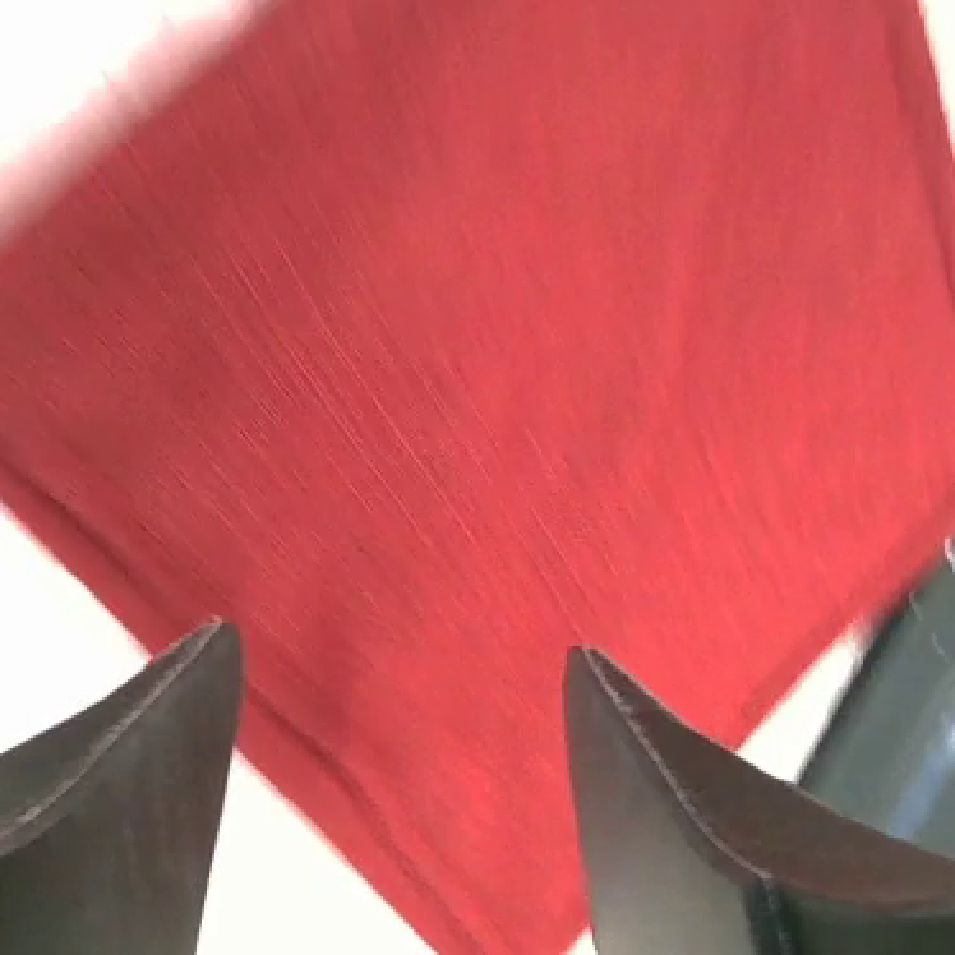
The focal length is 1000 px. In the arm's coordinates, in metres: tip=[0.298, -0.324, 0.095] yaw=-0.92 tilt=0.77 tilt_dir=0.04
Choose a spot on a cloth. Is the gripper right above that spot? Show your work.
Cloth: pixel (522, 312)
Going straight down, the gripper lands at: (251, 558)
Gap right in the image ≈ 0.065 m
Gap up in the image ≈ 0.047 m
Image right, in the arm's axes = (cos(yaw), sin(yaw)) = (cos(-0.92), sin(-0.92)) = (0.606, -0.796)
Image up, in the arm's axes = (-sin(yaw), cos(yaw)) = (0.796, 0.606)
Move = gap right × image right + gap up × image up = 0.065 × (0.606, -0.796) + 0.047 × (0.796, 0.606) = (0.077, -0.023) m
Goal = tip + move = (0.298, -0.324) + (0.077, -0.023) = (0.375, -0.347) m
Length of the move = √(0.077² + (-0.023)²) = 0.080 m
Lined up (within 0.02 m)? 0.080 ≥ 0.02, so no
